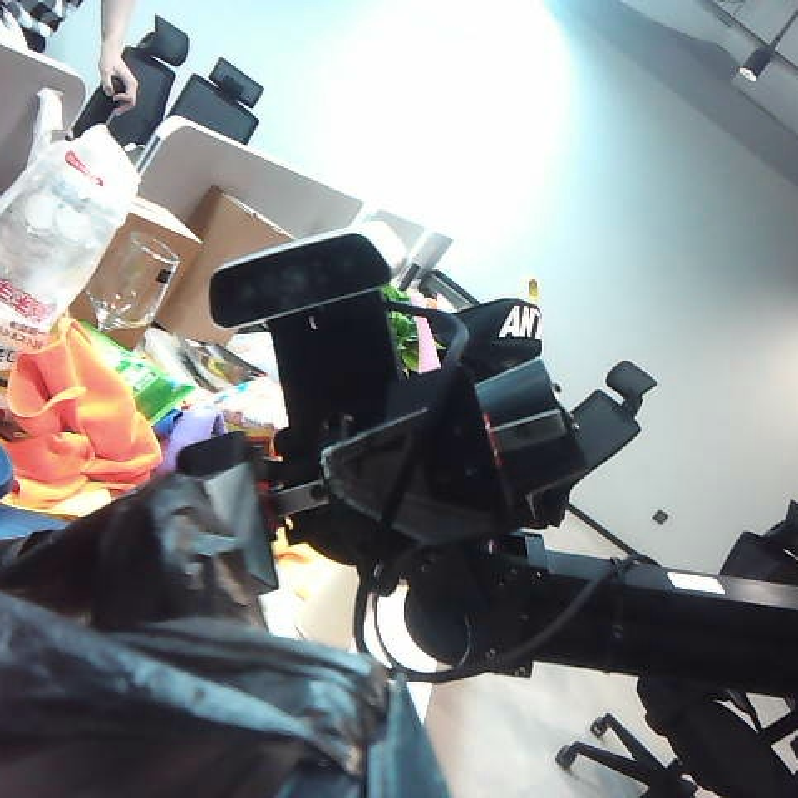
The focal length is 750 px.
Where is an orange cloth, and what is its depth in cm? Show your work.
Position in the image: (68, 399)
Edge pixels: (51, 333), (88, 480)
Span in the image = √((88 - 51)² + (480 - 333)²) = 152 px
Actual span ≈ 15.1 cm
Distance from the camera = focal length × actual span / span in the image = 750 × 15.1 / 152 = 74.5 cm
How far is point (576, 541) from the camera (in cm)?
496.2
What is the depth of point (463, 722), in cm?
236.9
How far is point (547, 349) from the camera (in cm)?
511.2
